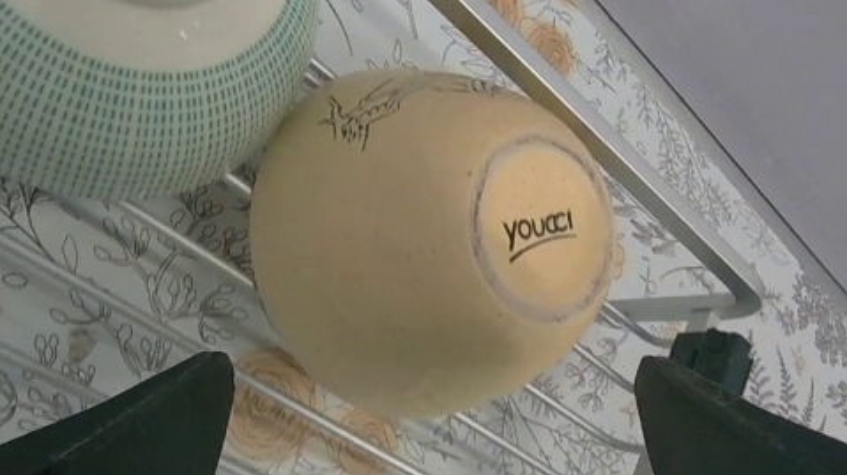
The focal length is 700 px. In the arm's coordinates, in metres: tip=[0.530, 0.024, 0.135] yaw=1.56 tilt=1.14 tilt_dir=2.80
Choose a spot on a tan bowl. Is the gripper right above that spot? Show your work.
Tan bowl: at (400, 248)
Spot straight below the gripper: (325, 376)
Error right in the picture ≈ 0.000 m
Error up in the picture ≈ 0.029 m
Picture right, in the arm's axes = (cos(yaw), sin(yaw)) = (cos(1.56), sin(1.56)) = (0.011, 1.000)
Picture up, in the arm's axes = (-sin(yaw), cos(yaw)) = (-1.000, 0.011)
Move = error right × picture right + error up × picture up = 0.000 × (0.011, 1.000) + 0.029 × (-1.000, 0.011) = (-0.029, 0.000) m
Goal = tip + move = (0.530, 0.024) + (-0.029, 0.000) = (0.501, 0.024) m
Length of the move = √((-0.029)² + 0.000²) = 0.029 m
Lined up (within 0.02 m)? 0.029 ≥ 0.02, so no
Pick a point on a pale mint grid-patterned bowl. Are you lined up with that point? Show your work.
Pale mint grid-patterned bowl: at (82, 20)
Spot straight below the gripper: (325, 376)
Error right in the picture ≈ -0.070 m
Error up in the picture ≈ 0.069 m
Picture right, in the arm's axes = (cos(yaw), sin(yaw)) = (cos(1.56), sin(1.56)) = (0.011, 1.000)
Picture up, in the arm's axes = (-sin(yaw), cos(yaw)) = (-1.000, 0.011)
Move = error right × picture right + error up × picture up = -0.070 × (0.011, 1.000) + 0.069 × (-1.000, 0.011) = (-0.070, -0.069) m
Goal = tip + move = (0.530, 0.024) + (-0.070, -0.069) = (0.460, -0.045) m
Length of the move = √((-0.070)² + (-0.069)²) = 0.098 m
Lined up (within 0.02 m)? 0.098 ≥ 0.02, so no
